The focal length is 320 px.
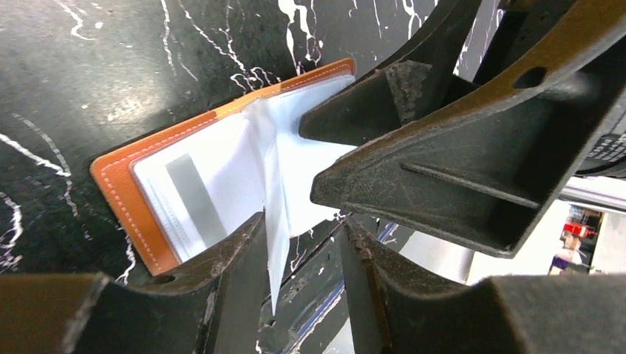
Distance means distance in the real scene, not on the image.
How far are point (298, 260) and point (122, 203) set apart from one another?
5.62 inches

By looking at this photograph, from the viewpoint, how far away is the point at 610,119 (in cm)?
9.8

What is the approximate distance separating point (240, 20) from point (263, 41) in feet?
0.054

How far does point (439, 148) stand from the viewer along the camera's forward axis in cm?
11.6

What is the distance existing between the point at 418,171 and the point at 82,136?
126mm

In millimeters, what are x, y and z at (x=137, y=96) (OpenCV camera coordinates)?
(-72, -33, 129)

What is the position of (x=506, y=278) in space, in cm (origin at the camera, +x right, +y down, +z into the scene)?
(2.0, 1.1, 3.4)

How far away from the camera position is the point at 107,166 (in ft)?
0.410

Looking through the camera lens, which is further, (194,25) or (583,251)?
(583,251)

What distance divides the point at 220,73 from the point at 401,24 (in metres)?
0.179

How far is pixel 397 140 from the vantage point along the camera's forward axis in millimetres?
114

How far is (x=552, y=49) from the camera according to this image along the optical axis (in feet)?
0.325

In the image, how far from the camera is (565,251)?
2834mm

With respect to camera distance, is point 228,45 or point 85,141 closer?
point 85,141

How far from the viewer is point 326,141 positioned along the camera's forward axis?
0.187 meters

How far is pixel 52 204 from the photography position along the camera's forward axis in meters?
0.116

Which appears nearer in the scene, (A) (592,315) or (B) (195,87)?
(A) (592,315)
